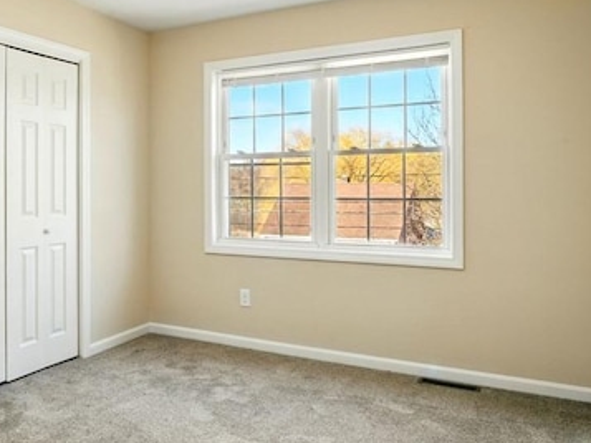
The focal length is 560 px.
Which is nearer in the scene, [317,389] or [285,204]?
[317,389]

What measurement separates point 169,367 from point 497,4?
10.1ft

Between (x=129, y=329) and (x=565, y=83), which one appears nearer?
(x=565, y=83)

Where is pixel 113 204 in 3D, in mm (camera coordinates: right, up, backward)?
(-1404, 132, -4183)

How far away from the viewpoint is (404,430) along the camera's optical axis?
9.73 feet

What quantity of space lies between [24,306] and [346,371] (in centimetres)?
215

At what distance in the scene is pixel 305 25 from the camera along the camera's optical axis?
13.2ft

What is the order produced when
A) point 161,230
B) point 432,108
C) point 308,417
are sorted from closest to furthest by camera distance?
point 308,417
point 432,108
point 161,230

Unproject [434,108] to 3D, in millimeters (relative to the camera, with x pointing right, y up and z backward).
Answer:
(892, 749, -3834)

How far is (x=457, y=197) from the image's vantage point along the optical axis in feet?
12.1

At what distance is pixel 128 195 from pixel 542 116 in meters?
2.91

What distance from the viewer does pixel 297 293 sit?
13.6 feet

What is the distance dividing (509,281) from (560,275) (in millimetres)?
267

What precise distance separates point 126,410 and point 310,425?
99cm

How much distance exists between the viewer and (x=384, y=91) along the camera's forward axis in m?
3.94

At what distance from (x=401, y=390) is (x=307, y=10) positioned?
2.61m

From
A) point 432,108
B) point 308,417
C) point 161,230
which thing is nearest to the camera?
point 308,417

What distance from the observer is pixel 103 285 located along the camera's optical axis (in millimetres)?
4097

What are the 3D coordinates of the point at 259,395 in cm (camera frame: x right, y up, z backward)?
(-22, -102, -334)

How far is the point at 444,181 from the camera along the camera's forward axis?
150 inches

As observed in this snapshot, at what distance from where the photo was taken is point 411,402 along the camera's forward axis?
3.35 metres

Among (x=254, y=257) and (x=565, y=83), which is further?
(x=254, y=257)

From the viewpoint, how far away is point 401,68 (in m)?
3.85
